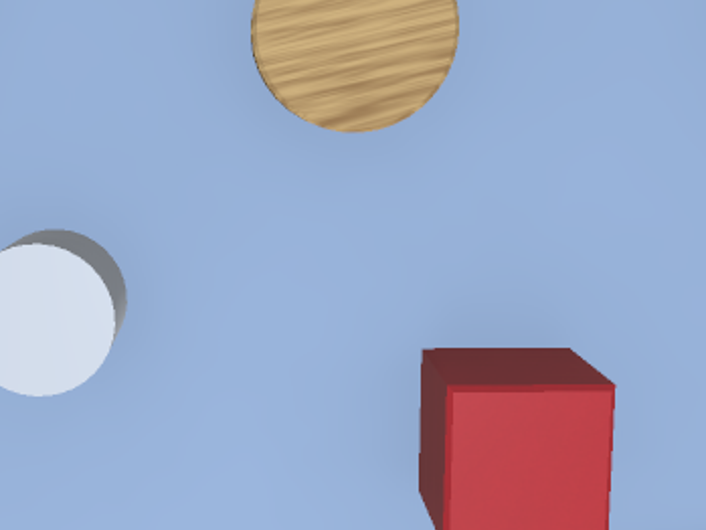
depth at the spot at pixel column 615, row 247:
9.4 in
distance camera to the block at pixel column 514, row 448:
8.3 in
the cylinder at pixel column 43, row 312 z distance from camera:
8.1 in
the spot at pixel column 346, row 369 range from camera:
9.3 in
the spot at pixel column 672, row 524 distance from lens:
9.8 in
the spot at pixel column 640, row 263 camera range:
9.4 in
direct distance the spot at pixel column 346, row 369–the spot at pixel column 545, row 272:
1.8 in
